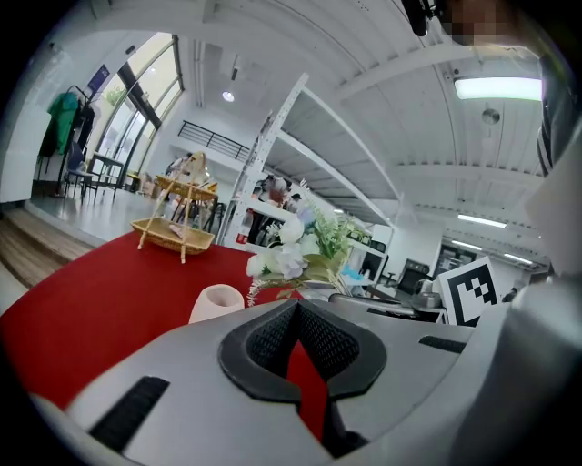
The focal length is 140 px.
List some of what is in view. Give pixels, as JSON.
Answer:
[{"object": "vase", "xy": [215, 301]}]

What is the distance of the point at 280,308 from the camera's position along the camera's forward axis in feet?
0.30

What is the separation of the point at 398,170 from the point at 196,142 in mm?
6621

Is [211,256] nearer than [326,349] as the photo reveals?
No

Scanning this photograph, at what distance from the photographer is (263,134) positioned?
1.07m

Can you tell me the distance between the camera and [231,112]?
4332 millimetres

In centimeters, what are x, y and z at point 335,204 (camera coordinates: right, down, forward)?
(53.8, -36.9, 173.0)

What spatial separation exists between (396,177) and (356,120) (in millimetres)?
1704

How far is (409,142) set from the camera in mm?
1572

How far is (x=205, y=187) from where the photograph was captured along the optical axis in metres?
0.39

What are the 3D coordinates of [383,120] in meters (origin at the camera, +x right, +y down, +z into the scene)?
(1.302, -1.635, 1.455)

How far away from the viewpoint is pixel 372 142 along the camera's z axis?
1826mm

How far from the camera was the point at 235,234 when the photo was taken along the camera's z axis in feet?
2.17

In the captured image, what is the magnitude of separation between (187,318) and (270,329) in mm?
212

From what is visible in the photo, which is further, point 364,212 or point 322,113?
point 364,212

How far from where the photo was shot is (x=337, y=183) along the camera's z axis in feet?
3.56

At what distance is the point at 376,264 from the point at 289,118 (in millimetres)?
2368
